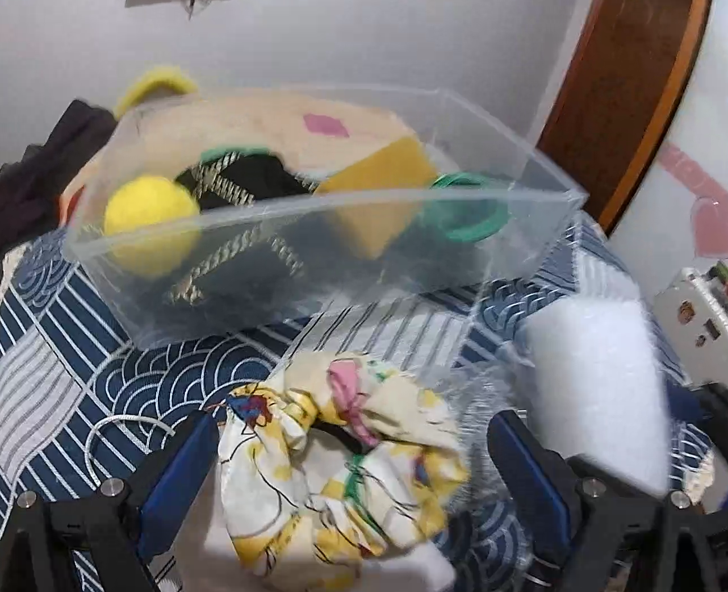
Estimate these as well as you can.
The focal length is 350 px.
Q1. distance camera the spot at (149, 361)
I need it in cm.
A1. 14.5 cm

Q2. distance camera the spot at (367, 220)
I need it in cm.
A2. 13.6 cm

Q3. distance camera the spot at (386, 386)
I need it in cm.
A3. 11.3 cm

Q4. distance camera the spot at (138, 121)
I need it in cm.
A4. 18.3 cm

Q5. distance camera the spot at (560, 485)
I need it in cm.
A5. 6.6 cm

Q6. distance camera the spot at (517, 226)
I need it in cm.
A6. 17.3 cm

